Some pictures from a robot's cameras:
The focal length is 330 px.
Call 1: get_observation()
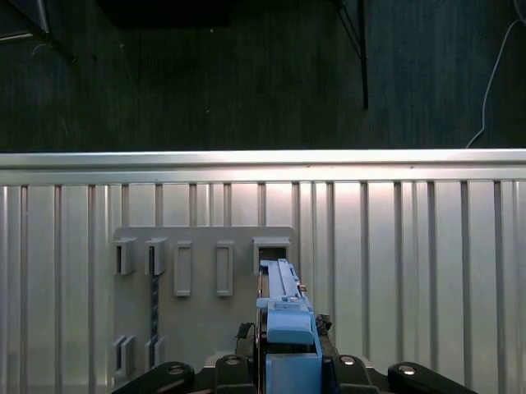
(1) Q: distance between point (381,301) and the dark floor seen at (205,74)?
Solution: Roughly 107.0 centimetres.
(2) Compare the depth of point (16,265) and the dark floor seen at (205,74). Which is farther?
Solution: The dark floor seen at (205,74).
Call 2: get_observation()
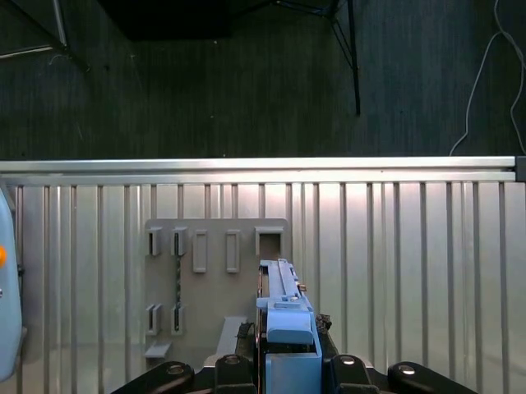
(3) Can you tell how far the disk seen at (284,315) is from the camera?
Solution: Roughly 12.9 centimetres.
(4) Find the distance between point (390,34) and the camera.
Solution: Roughly 130.8 centimetres.
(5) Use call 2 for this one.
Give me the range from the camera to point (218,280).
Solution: Roughly 46.3 centimetres.
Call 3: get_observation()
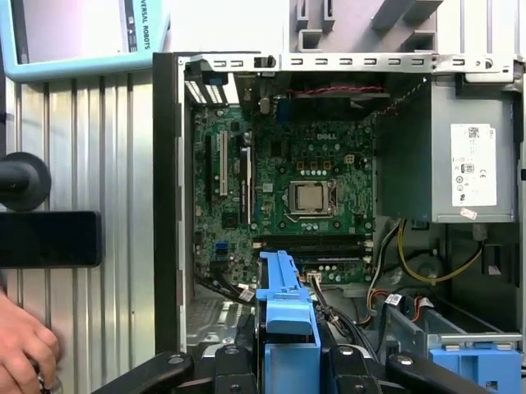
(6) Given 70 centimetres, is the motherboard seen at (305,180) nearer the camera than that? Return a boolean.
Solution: True
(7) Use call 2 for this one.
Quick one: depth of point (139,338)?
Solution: Roughly 47.1 centimetres.
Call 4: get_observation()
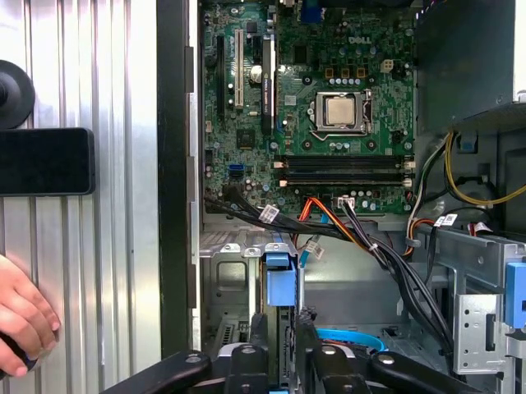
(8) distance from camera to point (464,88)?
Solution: Roughly 29.7 centimetres.
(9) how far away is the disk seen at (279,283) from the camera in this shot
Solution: Roughly 24.3 centimetres.
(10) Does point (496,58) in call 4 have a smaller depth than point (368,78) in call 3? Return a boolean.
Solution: True
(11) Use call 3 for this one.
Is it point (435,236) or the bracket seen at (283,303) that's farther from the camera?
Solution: Point (435,236).
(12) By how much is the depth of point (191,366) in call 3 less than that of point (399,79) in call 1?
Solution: 110.4 centimetres.
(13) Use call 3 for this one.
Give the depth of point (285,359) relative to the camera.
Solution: Roughly 11.7 centimetres.
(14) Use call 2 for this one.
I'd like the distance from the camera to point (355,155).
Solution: Roughly 129.8 centimetres.
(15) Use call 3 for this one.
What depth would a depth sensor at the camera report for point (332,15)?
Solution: Roughly 43.0 centimetres.
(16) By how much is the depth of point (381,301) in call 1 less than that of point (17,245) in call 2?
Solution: 9.5 centimetres.
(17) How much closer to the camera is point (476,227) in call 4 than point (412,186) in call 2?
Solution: 14.8 centimetres.
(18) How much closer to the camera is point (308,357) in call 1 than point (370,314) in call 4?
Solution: 28.7 centimetres.
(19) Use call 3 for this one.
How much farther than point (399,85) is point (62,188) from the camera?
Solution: Roughly 12.5 centimetres.
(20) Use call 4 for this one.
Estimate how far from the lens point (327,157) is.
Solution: Roughly 37.3 centimetres.
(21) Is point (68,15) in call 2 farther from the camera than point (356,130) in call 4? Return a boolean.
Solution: True
